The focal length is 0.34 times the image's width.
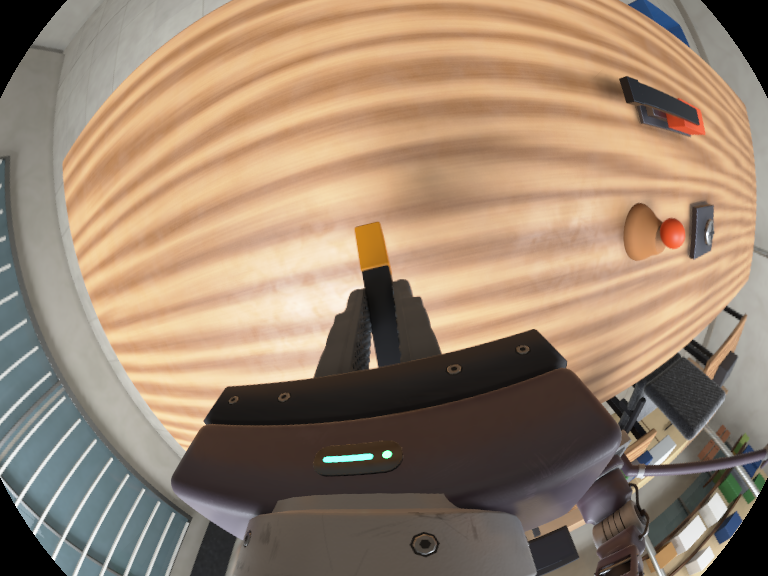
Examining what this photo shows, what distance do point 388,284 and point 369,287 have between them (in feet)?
0.044

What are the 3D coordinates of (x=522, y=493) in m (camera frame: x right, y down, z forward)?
(0.024, 0.036, 0.030)

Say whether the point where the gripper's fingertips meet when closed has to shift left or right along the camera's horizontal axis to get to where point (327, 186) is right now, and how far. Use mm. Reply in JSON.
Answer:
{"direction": "left", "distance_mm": 68}

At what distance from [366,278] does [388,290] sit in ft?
0.060

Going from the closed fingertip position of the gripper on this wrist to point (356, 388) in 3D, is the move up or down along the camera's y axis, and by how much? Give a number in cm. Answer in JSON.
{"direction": "down", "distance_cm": 2.0}

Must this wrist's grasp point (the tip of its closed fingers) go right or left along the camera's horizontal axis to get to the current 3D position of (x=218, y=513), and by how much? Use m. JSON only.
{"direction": "left", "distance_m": 0.039}

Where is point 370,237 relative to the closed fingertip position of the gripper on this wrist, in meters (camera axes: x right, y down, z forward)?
(-0.009, -0.046, 0.006)

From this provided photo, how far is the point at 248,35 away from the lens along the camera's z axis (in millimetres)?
205

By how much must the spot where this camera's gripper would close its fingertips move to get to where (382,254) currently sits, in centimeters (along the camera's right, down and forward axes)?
(0.0, -3.3, 0.0)

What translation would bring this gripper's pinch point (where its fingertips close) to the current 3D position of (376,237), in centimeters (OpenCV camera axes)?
(-0.4, -4.6, 0.6)

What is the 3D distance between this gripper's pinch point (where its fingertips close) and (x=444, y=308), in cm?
18.7

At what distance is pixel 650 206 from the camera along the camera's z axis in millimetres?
286

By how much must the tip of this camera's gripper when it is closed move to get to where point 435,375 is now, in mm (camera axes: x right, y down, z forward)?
(15, 15, -120)

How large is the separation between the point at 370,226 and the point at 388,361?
0.102 m

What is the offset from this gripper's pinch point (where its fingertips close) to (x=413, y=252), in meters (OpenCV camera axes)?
(0.039, -0.053, 0.138)

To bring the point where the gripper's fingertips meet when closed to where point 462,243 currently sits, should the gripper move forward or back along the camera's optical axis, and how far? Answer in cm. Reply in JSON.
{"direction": "forward", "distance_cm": 13.4}

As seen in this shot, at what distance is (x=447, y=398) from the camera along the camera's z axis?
0.056 m

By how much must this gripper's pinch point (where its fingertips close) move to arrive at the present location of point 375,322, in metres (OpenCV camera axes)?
(-0.004, 0.014, -0.016)

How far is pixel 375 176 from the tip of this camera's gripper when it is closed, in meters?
0.177

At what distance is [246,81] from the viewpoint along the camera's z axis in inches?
9.27
